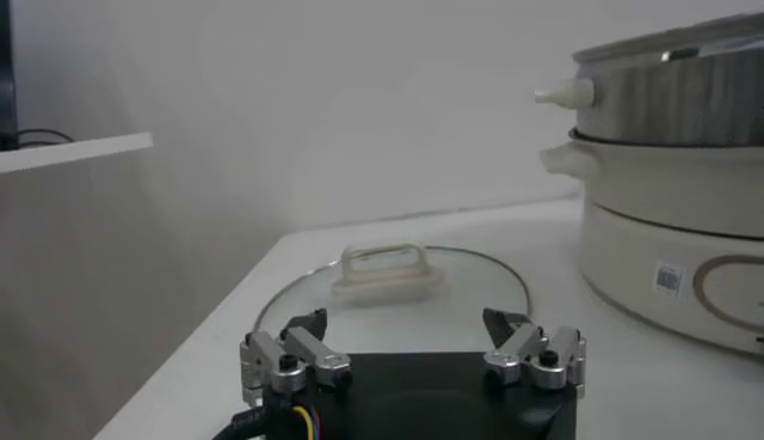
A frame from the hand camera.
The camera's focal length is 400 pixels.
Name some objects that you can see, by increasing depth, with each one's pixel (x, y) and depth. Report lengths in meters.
1. metal steamer pot: [700, 85]; 0.239 m
2. white electric cooker: [666, 142]; 0.262 m
3. white shelf: [44, 156]; 0.366 m
4. glass lid: [398, 297]; 0.437 m

